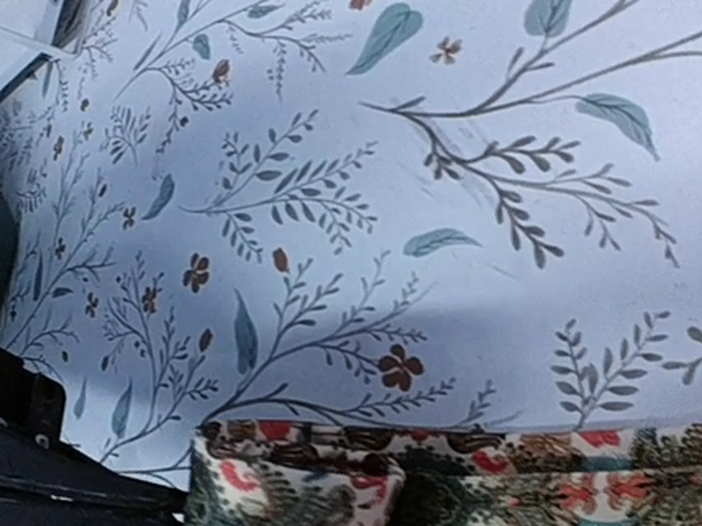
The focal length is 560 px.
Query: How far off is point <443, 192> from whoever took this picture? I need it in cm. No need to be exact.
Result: 17 cm
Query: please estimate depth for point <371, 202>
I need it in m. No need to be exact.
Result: 0.18 m
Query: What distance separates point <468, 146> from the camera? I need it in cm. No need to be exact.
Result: 16 cm
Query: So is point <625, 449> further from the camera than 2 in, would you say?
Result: yes
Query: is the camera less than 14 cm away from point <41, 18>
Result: no
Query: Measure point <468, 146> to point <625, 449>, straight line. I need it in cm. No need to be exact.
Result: 10 cm
